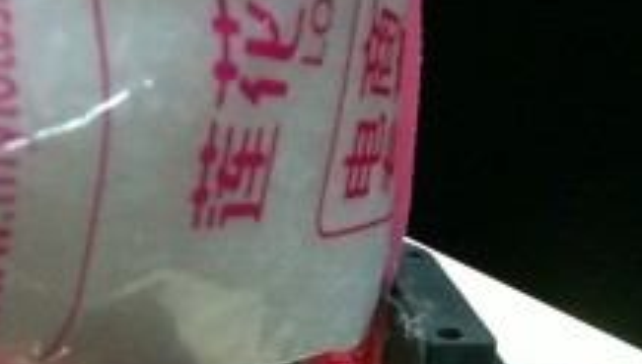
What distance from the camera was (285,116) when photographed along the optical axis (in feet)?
0.203

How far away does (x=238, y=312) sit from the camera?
68 millimetres

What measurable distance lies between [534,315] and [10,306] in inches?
11.25

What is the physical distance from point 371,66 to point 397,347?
1.41 inches

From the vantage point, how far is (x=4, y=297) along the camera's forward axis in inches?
2.08

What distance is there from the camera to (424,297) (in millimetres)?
86

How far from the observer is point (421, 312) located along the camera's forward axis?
0.267 feet

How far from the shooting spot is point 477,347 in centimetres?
7.5

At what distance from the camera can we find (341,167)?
0.224ft

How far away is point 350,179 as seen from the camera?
0.228 ft

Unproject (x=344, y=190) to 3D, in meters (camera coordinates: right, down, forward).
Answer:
(0.002, 0.001, 0.069)

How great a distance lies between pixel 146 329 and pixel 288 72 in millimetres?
29

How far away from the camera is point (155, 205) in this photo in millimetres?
57

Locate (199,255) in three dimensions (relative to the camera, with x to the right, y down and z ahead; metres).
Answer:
(-0.012, 0.007, 0.062)

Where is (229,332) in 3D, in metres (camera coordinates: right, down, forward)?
(-0.010, 0.017, 0.069)

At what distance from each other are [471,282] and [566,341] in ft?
0.163
